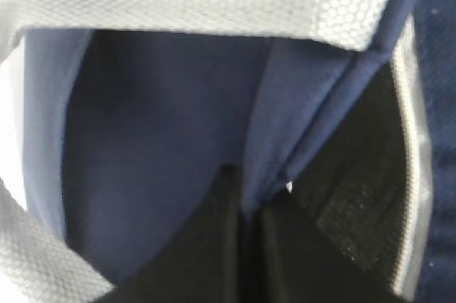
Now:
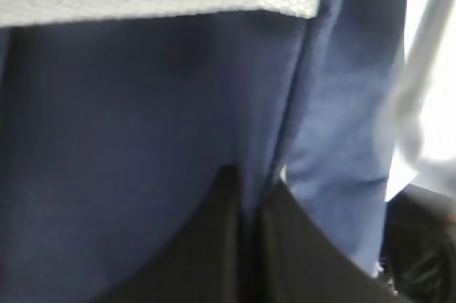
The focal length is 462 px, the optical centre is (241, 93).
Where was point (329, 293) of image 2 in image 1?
on the gripper
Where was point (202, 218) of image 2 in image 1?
on the gripper
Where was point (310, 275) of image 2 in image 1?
on the gripper
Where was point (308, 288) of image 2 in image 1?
on the gripper
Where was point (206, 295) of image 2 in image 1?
on the gripper
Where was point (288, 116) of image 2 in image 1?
moved
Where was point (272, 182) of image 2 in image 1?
on the gripper
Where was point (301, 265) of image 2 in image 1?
on the gripper
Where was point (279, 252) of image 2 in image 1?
on the gripper
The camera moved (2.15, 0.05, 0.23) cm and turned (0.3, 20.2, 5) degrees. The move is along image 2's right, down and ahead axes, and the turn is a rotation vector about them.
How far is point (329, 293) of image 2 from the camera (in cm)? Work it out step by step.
In image 1: it moves with the camera, so can't triangulate
Estimated depth ≈ 6.5 cm
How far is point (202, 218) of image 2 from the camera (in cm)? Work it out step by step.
In image 1: it moves with the camera, so can't triangulate
Estimated depth ≈ 8.9 cm
